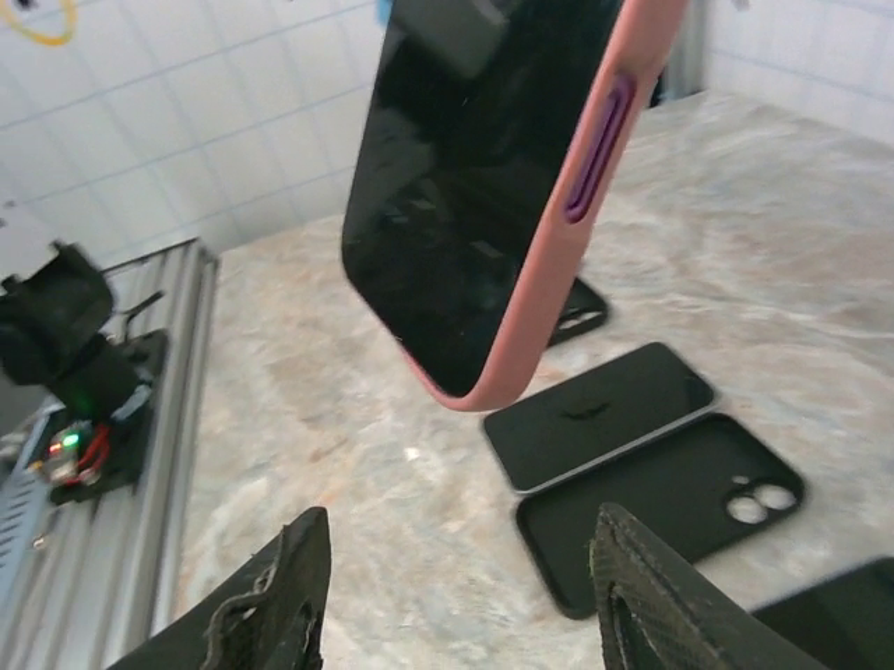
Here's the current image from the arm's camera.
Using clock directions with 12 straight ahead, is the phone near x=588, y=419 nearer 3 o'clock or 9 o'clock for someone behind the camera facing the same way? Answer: 3 o'clock
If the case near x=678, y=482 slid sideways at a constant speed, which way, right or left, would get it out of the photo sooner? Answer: right
